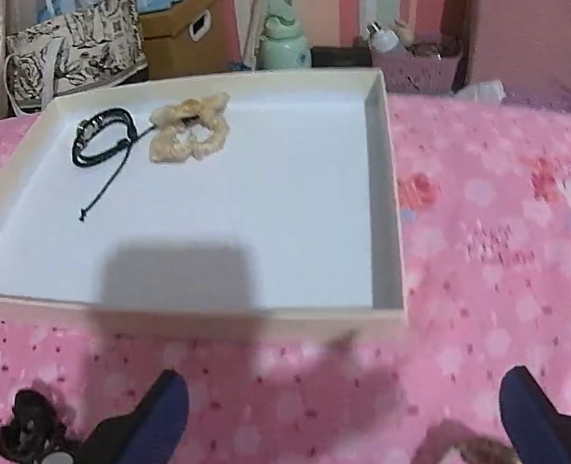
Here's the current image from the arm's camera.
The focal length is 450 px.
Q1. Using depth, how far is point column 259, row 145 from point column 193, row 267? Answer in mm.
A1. 122 mm

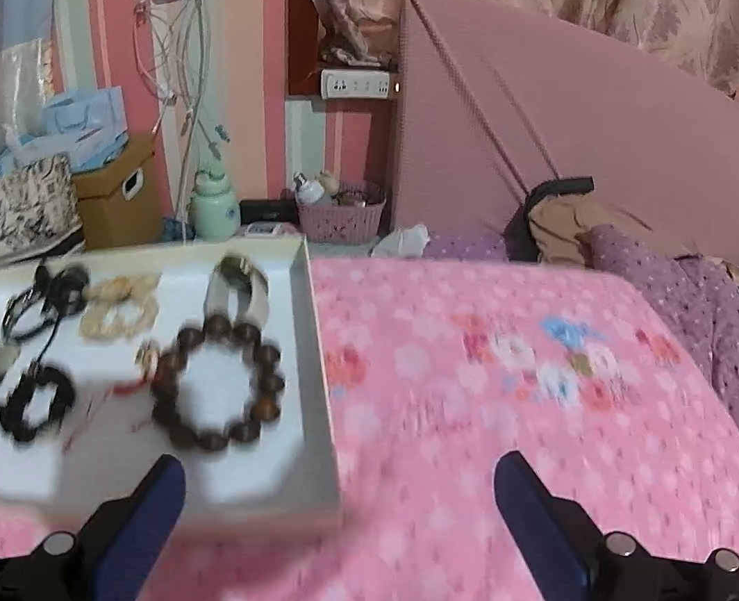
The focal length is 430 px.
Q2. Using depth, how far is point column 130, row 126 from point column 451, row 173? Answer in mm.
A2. 721 mm

